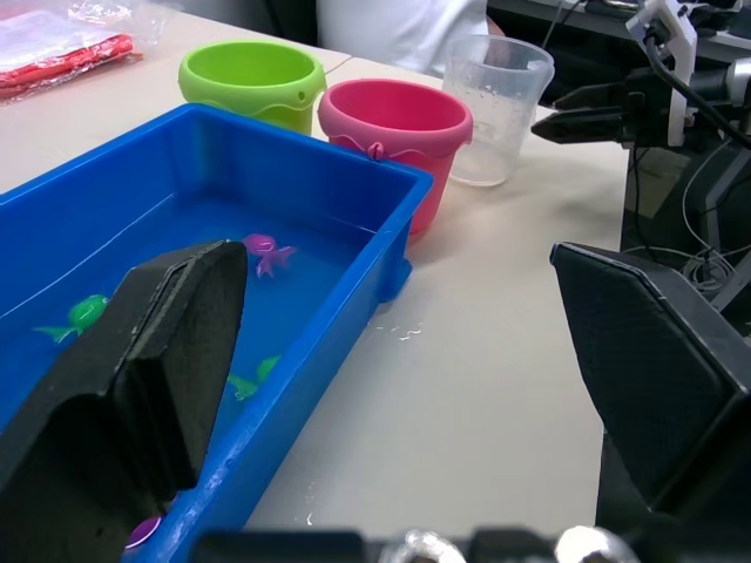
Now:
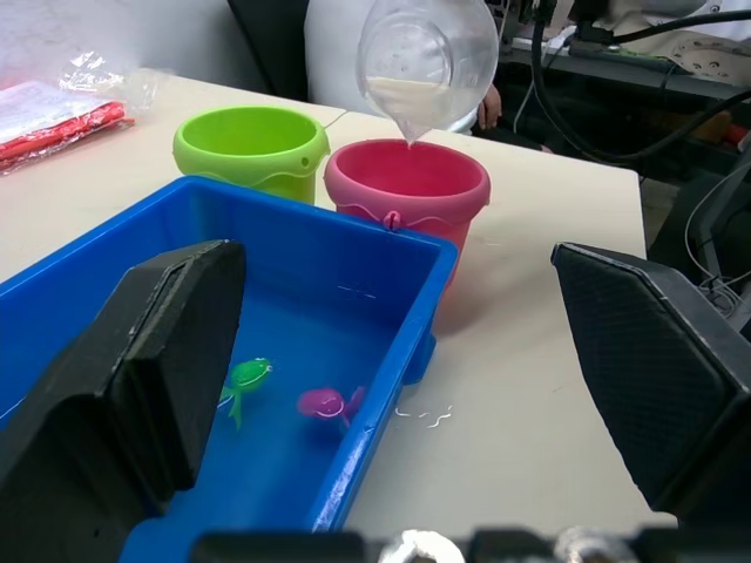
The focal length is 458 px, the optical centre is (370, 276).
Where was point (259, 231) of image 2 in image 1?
[255, 158]
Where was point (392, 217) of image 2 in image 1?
[376, 148]
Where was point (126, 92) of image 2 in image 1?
[134, 25]
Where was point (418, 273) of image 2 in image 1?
[398, 201]
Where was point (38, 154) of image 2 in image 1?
[49, 82]
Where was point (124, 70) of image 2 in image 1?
[133, 4]
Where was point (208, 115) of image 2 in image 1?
[212, 47]
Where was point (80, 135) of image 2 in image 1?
[89, 66]
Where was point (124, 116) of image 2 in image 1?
[133, 50]
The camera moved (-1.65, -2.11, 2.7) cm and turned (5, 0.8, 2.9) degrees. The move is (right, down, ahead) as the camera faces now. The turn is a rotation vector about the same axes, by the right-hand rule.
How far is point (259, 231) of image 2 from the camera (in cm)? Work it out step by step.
Same point in image 1: (255, 158)
Lens distortion: small
Corrected for the turn = (255, 158) rotated by (-5, -0.8, -2.9) degrees = (246, 205)
Parallax in y = 205 - 231 = -26 px
Pixels from centre = 205 - 276 = -71 px
Depth = (focal length * move down - pixels from centre * move ahead) / parallax = (458 * (-2.11) - (-71) * 2.7) / (-26) = (-966.38 - (-191.7)) / (-26) = -774.68 / (-26) = 29.8 cm
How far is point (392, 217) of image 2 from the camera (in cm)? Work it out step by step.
Same point in image 1: (376, 148)
Lens distortion: small
Corrected for the turn = (376, 148) rotated by (-5, -0.8, -2.9) degrees = (364, 190)
Parallax in x = 364 - 392 = -28 px
Pixels from centre = 364 - 370 = -6 px
Depth = (focal length * move right - pixels from centre * move ahead) / parallax = (458 * (-1.65) - (-6) * 2.7) / (-28) = (-755.7 - (-16.2)) / (-28) = -739.5 / (-28) = 26.4 cm
